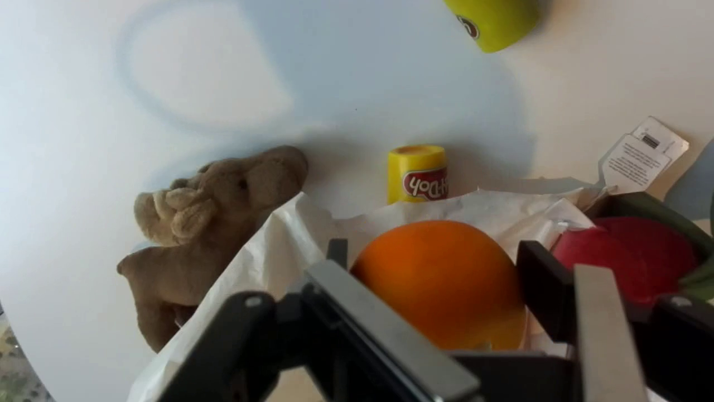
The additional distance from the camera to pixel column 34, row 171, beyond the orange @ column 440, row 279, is 188 mm.
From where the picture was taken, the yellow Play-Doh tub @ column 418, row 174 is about 259 mm away.
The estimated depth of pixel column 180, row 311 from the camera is 324 mm.
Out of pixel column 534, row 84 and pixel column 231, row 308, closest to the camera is pixel column 231, row 308.
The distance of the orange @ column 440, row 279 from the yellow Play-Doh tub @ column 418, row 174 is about 131 mm.
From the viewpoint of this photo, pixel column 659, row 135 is 271 mm away.
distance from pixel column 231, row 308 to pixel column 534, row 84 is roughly 240 mm
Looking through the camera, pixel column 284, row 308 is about 115 mm away.
